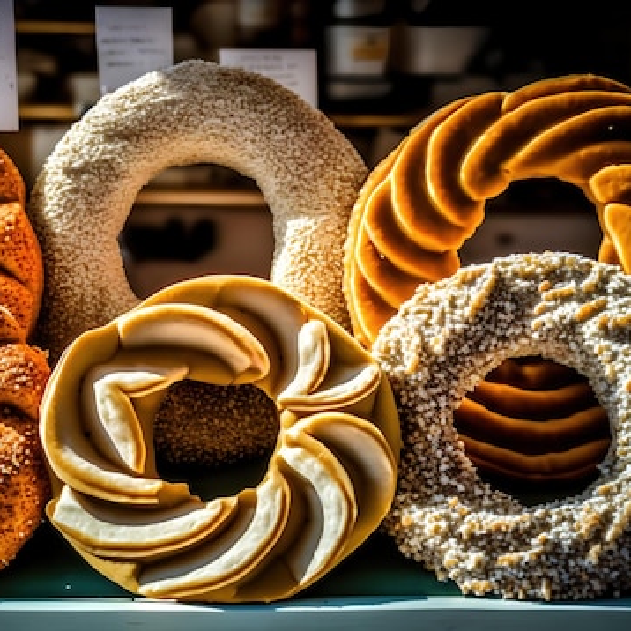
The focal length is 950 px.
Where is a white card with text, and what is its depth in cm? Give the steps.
Location: (279, 67)
Opposite edges: (221, 48), (316, 78)
Apparent size = sqrt((316 - 221)^2 + (78 - 48)^2) = 100 px
True size: about 6.5 cm
Depth = focal length * true size / apparent size = 950 * 6.5 / 100 = 61.8 cm
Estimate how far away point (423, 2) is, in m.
0.62
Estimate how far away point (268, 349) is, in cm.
47.5
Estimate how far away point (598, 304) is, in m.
0.46
